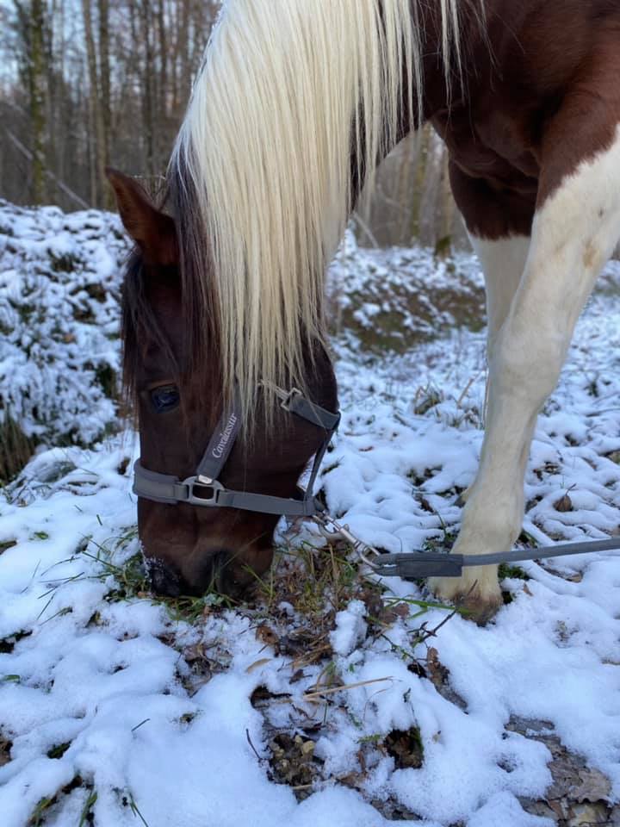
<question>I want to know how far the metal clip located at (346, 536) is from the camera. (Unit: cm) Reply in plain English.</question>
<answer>Relative to the camera, the metal clip located at (346, 536) sits at a depth of 89.1 centimeters.</answer>
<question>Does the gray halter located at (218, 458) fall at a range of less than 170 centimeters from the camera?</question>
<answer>yes</answer>
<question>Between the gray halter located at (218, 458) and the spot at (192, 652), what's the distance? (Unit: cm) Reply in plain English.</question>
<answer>Between the gray halter located at (218, 458) and the spot at (192, 652), the distance is 22.4 centimeters.</answer>
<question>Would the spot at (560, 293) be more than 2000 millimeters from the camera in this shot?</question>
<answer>no</answer>
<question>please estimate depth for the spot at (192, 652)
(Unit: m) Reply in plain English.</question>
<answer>The spot at (192, 652) has a depth from the camera of 0.856 meters.</answer>
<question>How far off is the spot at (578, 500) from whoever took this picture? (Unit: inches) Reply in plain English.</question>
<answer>Seen from the camera, the spot at (578, 500) lies at a depth of 47.4 inches.</answer>
